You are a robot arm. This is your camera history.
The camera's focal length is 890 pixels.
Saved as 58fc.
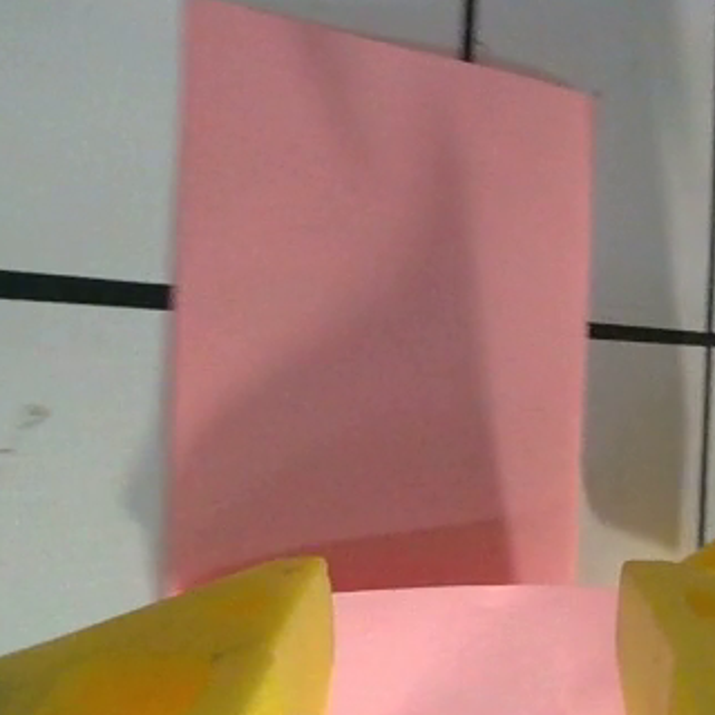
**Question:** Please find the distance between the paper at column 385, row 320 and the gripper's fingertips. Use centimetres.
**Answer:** 7.9

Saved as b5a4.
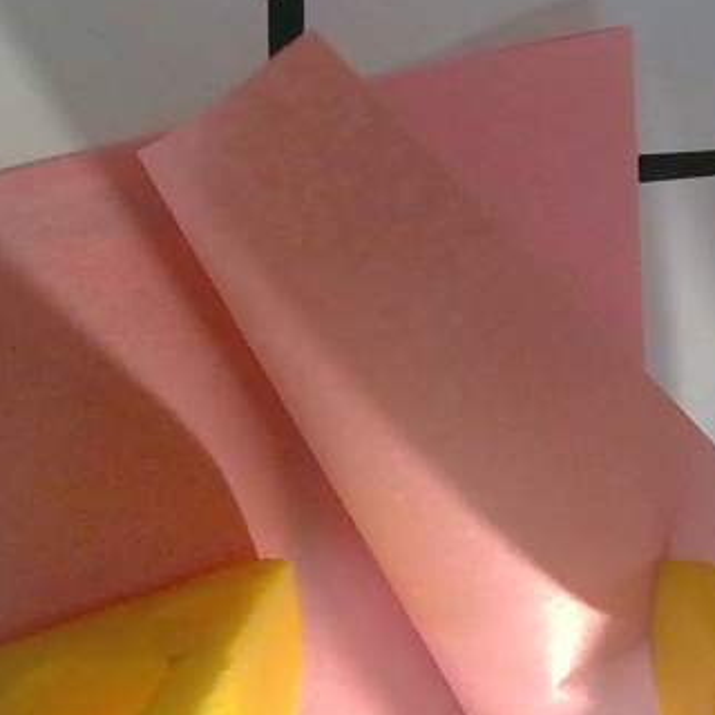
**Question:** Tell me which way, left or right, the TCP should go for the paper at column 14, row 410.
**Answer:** left

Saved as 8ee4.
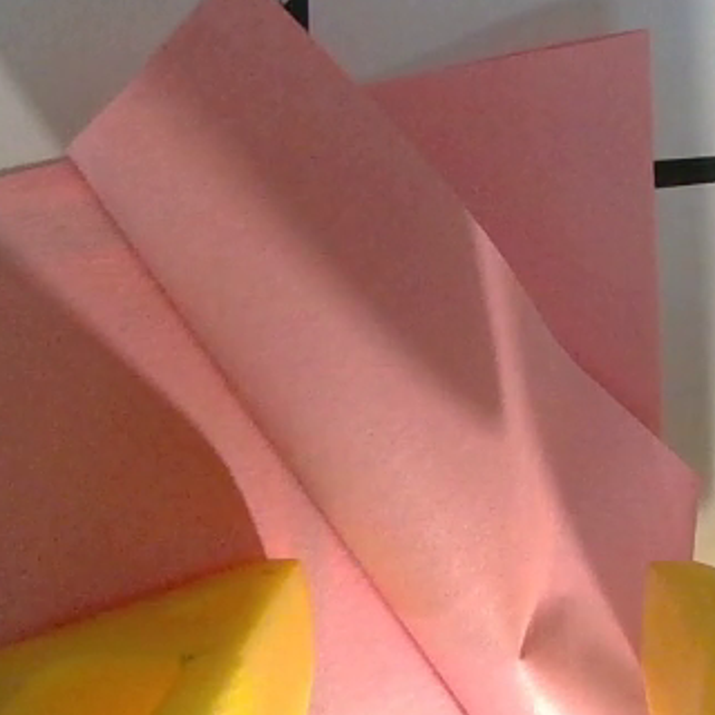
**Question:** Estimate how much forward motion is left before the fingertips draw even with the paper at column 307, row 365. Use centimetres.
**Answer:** 0.6

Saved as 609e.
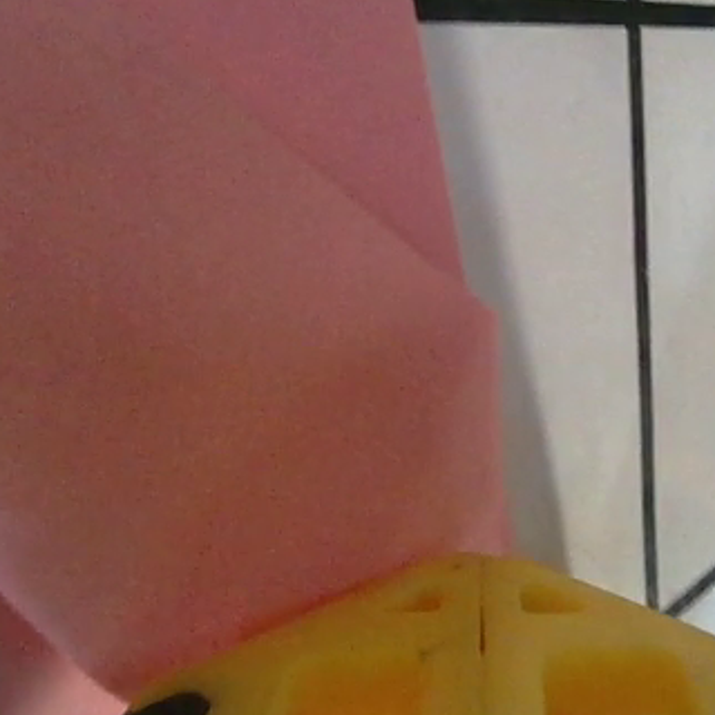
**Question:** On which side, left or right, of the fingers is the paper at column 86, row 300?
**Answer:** left

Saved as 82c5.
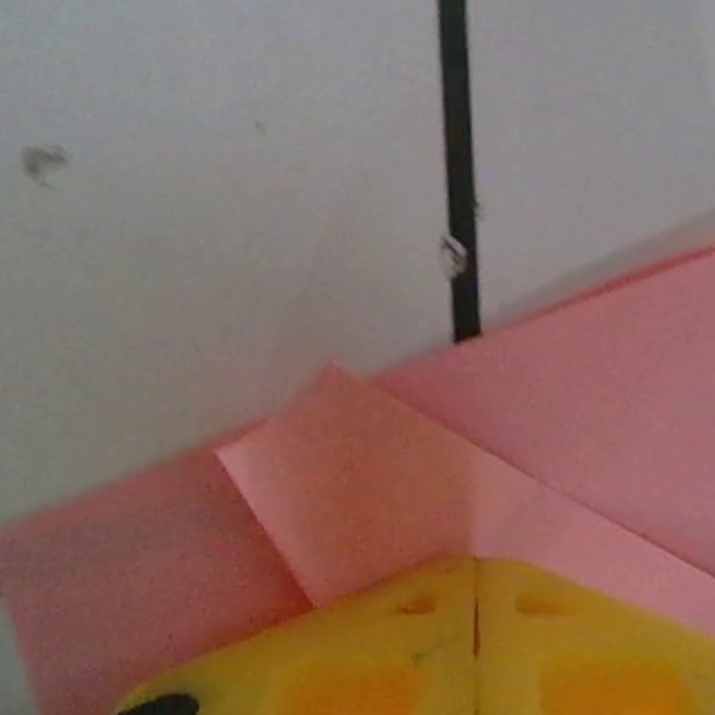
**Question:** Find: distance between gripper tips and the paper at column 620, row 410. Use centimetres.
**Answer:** 3.1

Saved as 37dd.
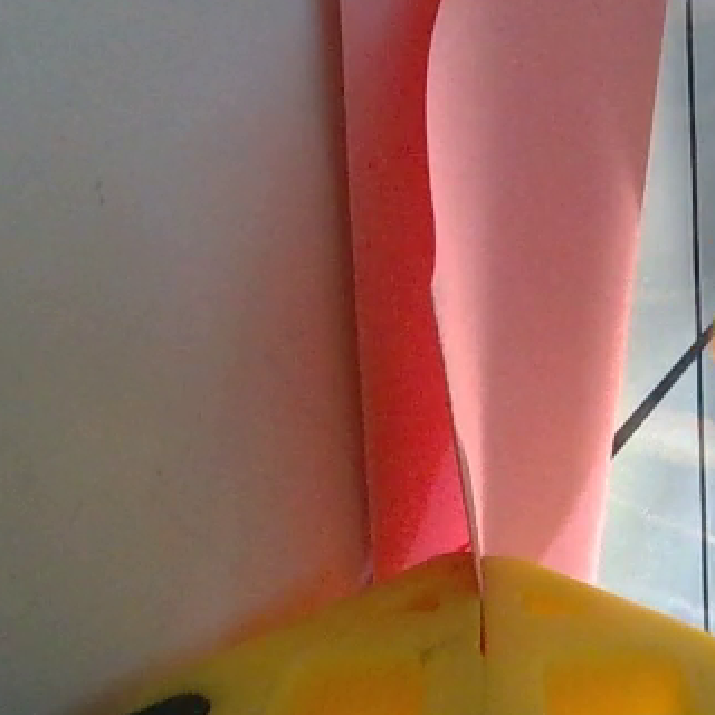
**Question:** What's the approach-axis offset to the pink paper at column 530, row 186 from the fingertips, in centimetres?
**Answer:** 4.1

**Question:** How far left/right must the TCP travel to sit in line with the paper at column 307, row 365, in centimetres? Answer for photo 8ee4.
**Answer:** left by 1.6

